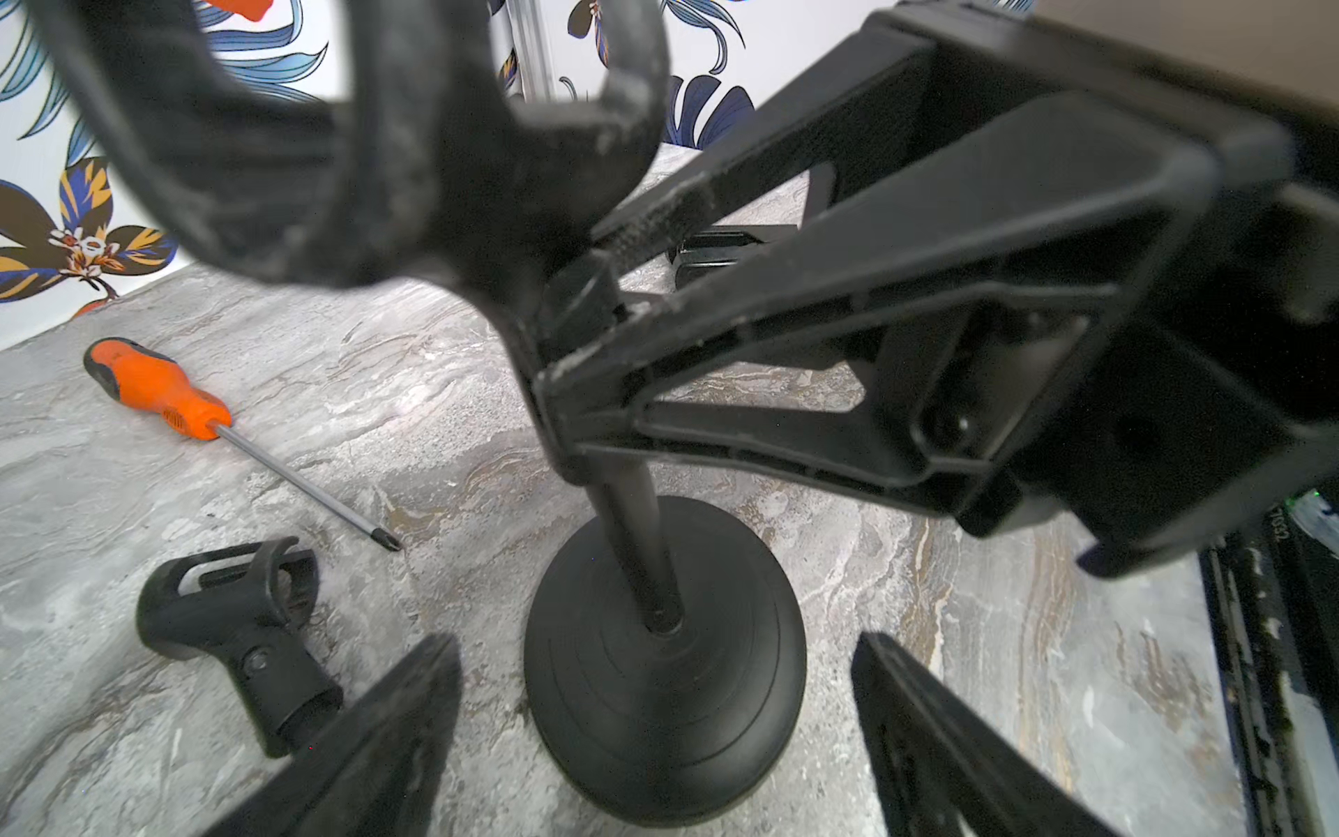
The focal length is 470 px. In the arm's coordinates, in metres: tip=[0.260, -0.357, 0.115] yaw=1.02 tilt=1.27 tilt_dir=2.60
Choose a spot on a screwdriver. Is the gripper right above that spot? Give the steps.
Screwdriver: at (141, 376)
Going straight down, the gripper lands at: (667, 759)
Gap right in the image ≈ -0.300 m
Gap up in the image ≈ 0.168 m
Image right, in the arm's axes = (cos(yaw), sin(yaw)) = (cos(1.02), sin(1.02)) = (0.523, 0.852)
Image up, in the arm's axes = (-sin(yaw), cos(yaw)) = (-0.852, 0.523)
Move = gap right × image right + gap up × image up = -0.300 × (0.523, 0.852) + 0.168 × (-0.852, 0.523) = (-0.300, -0.168) m
Target = tip + move = (0.260, -0.357) + (-0.300, -0.168) = (-0.040, -0.525) m
Distance to move = √((-0.300)² + (-0.168)²) = 0.344 m
Lined up (within 0.02 m)? 0.344 ≥ 0.02, so no
